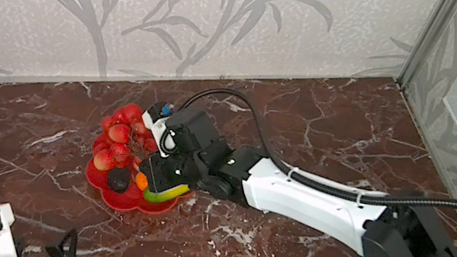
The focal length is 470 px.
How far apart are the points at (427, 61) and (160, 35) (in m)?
0.678
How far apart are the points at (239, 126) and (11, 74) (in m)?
0.619
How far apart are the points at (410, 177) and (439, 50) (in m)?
0.338
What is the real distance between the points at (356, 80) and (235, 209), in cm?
52.6
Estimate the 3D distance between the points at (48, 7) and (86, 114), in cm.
27.2
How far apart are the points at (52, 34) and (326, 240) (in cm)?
79.0
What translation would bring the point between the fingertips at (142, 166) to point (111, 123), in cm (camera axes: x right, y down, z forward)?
-6.5, -8.2, 5.0
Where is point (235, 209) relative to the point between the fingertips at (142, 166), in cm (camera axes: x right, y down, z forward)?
19.4, 10.1, 10.6
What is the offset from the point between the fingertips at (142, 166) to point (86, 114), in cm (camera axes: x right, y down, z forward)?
-15.1, -10.2, 28.3
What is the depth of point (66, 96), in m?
1.209
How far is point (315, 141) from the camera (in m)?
1.120
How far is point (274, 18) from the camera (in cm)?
114.6
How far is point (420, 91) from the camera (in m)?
1.235
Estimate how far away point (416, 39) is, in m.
1.188
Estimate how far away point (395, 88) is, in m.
1.242
